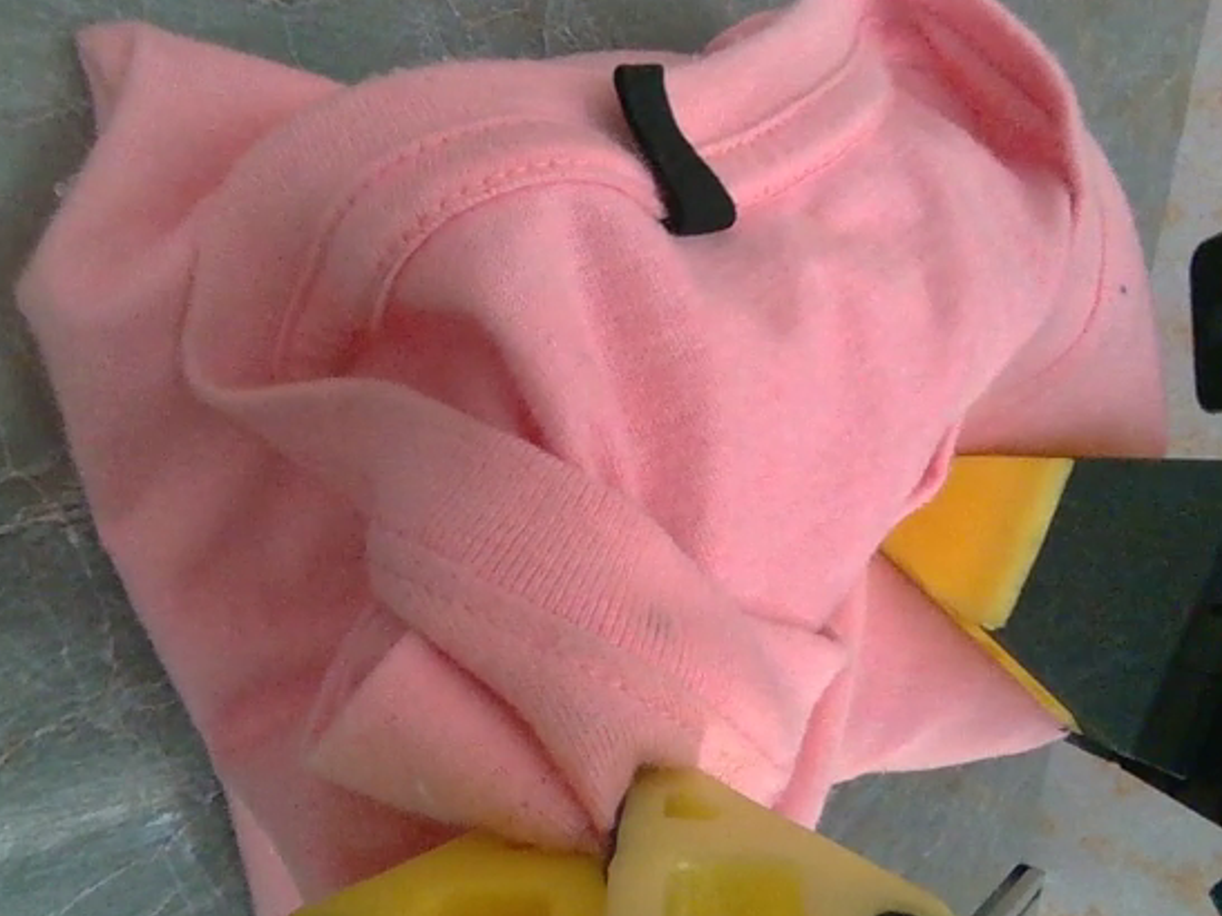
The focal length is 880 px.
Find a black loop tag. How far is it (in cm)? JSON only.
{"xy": [675, 153], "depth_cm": 10.4}
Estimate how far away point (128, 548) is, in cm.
11.1
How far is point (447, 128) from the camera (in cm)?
9.2
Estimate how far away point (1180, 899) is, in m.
0.575
